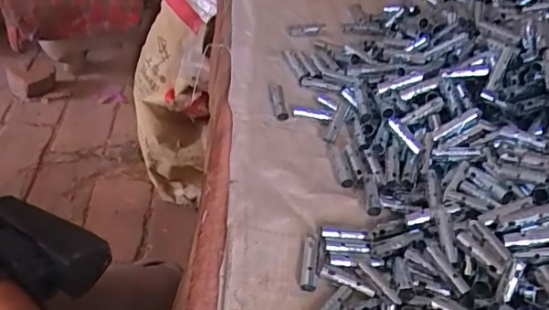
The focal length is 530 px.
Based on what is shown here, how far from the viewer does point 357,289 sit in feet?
1.159

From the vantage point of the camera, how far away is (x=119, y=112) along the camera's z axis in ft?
3.557

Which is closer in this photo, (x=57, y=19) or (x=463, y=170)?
(x=463, y=170)

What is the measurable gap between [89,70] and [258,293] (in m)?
0.932

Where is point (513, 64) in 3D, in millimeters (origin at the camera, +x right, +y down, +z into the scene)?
(197, -74, 440)

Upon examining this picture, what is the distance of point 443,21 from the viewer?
19.75 inches

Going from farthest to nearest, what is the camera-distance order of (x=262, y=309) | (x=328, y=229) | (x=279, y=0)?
1. (x=279, y=0)
2. (x=328, y=229)
3. (x=262, y=309)

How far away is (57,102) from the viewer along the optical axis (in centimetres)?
106.8

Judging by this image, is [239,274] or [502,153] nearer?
[239,274]

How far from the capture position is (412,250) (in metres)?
0.365

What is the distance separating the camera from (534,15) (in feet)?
1.630

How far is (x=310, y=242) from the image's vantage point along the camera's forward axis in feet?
1.218

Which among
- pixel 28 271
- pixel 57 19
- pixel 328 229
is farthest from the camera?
pixel 57 19

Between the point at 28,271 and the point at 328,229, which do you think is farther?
the point at 328,229

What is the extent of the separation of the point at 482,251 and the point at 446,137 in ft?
0.393

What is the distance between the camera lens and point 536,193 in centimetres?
37.5

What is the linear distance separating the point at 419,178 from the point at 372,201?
0.050 m

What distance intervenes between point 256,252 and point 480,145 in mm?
198

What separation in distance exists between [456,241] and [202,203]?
18.6 centimetres

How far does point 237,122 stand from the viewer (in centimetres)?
44.4

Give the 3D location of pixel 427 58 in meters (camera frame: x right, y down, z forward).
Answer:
(0.134, -0.085, 0.469)

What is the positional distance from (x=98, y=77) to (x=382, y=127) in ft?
2.759

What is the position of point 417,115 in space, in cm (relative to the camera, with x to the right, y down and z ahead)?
(12.1, -3.3, 45.0)
